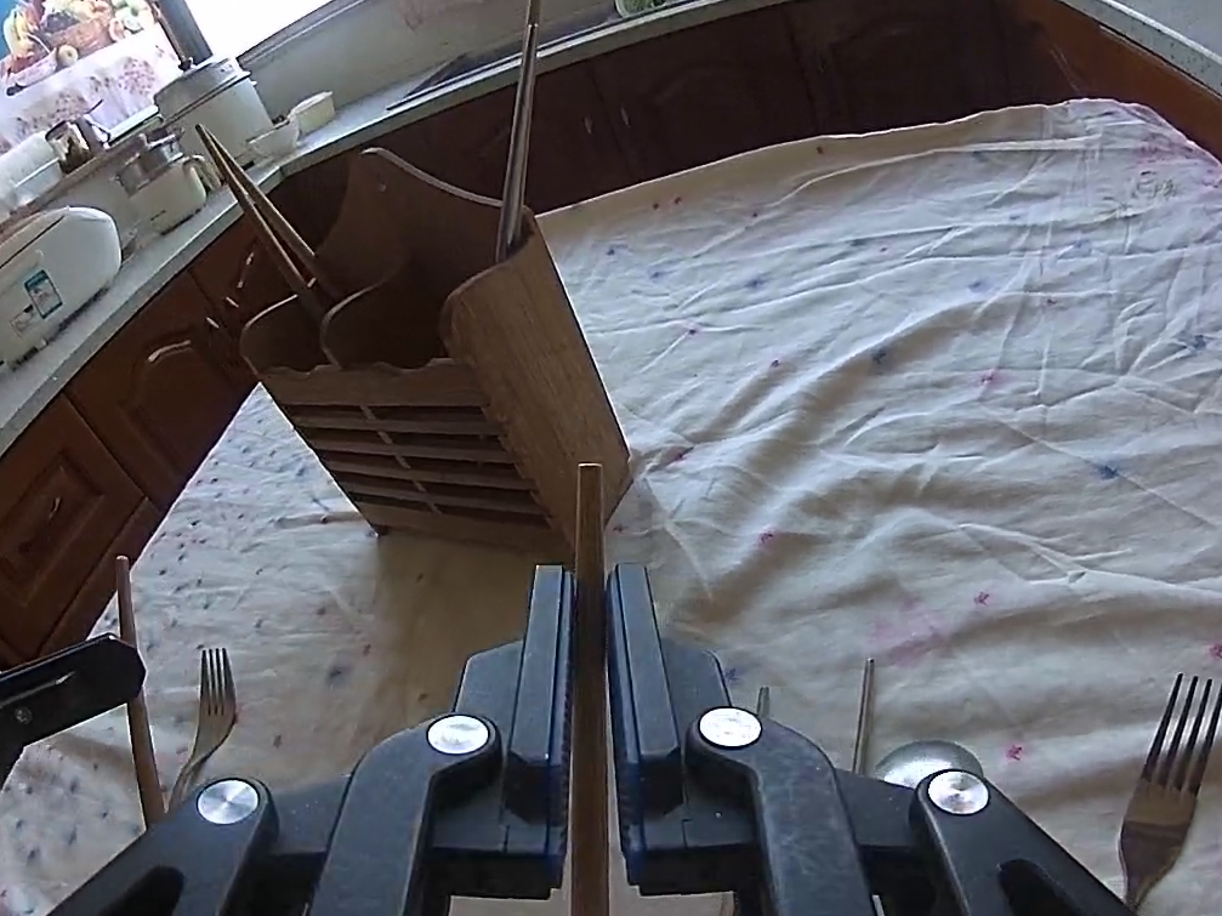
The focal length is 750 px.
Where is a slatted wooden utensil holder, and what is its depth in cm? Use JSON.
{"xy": [445, 390], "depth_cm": 28.4}
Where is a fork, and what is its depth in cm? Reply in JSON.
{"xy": [1160, 806], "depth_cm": 14.7}
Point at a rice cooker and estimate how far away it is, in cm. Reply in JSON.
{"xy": [41, 269], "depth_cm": 109.5}
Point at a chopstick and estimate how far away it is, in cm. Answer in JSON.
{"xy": [527, 67], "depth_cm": 25.1}
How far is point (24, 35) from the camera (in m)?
1.465
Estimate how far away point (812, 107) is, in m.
1.181
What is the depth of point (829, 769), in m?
0.072
